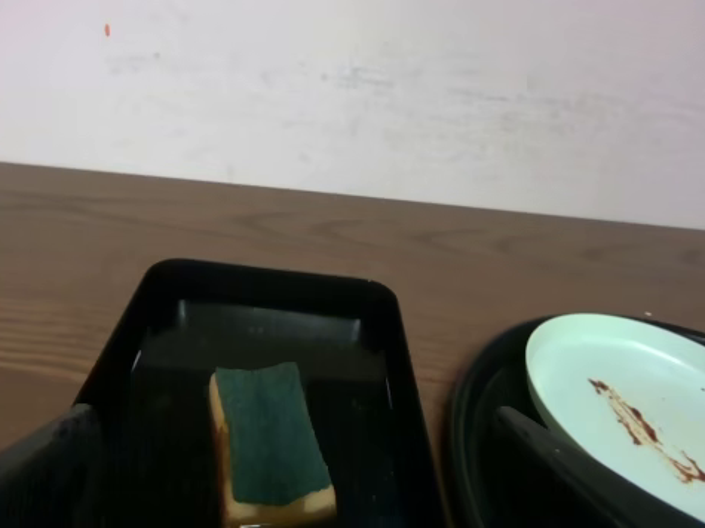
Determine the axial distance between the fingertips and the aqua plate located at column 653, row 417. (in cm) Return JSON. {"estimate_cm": 17.7}
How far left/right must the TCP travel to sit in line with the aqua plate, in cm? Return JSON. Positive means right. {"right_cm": 24.8}
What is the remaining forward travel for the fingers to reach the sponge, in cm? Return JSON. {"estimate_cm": 12.0}
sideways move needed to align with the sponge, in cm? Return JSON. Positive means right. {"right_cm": -1.2}
